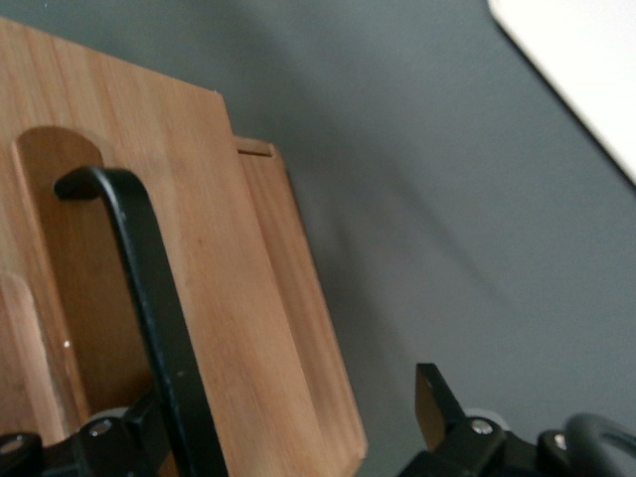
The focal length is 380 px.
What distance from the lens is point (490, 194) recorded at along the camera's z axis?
1.033 ft

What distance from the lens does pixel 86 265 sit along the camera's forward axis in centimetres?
13.4

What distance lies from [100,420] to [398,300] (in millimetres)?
295

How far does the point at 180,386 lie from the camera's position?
10.7 centimetres

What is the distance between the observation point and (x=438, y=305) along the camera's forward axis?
34.4cm

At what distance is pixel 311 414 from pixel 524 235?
0.22 meters

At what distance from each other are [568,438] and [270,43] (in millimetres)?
416

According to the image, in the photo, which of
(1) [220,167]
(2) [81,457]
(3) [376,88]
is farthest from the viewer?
(3) [376,88]

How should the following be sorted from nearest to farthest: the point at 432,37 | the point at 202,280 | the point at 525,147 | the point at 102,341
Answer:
the point at 102,341 → the point at 202,280 → the point at 525,147 → the point at 432,37

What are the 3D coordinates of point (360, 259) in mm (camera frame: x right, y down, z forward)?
(37, 20, 377)

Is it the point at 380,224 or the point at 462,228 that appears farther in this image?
the point at 380,224

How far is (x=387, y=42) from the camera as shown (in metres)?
0.34

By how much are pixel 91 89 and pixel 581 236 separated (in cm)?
32.5

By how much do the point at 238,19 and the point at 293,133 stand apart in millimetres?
146

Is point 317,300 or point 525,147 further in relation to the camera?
point 317,300

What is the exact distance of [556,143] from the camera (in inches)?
11.41

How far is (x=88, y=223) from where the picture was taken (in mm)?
138

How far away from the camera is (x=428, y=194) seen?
33.9 cm

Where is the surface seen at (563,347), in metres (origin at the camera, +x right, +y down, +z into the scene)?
(0.191, 0.086, 0.301)

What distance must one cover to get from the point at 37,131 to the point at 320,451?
202 millimetres

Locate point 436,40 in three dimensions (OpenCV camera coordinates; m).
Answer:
(0.097, -0.169, 0.322)

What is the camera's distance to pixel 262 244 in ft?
0.72

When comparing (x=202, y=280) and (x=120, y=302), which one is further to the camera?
(x=202, y=280)
